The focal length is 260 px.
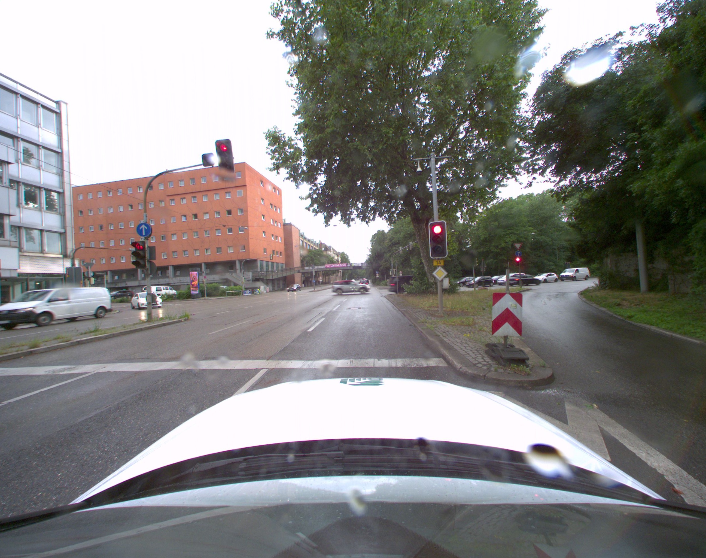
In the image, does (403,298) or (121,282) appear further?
(121,282)

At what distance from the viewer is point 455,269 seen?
200ft

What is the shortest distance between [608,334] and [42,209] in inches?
1459

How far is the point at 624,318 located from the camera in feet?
32.6

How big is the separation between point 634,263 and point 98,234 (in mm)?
92297

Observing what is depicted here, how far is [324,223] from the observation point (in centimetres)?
1864

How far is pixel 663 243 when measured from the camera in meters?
14.1

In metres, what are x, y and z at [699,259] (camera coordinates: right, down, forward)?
(12.51, -0.64, 9.67)

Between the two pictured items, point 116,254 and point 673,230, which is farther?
point 116,254

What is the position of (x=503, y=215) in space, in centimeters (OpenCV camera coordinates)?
(3112, -1296, 5639)

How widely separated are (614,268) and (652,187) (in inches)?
659

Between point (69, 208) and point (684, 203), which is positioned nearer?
point (684, 203)

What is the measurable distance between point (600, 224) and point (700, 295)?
8517mm

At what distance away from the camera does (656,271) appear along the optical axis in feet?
54.4

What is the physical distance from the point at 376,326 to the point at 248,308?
11489 millimetres

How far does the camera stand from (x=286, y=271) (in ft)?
217

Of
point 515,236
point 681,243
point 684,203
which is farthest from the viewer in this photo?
point 515,236

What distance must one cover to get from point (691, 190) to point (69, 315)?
83.6ft

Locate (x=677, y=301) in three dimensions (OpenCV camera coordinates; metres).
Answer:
(12.89, 0.96, 10.67)

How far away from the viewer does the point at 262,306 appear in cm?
1833

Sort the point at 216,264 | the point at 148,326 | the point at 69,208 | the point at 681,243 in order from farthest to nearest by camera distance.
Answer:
1. the point at 216,264
2. the point at 69,208
3. the point at 681,243
4. the point at 148,326

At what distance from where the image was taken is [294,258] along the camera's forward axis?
79401 mm

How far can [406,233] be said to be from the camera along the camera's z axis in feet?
188
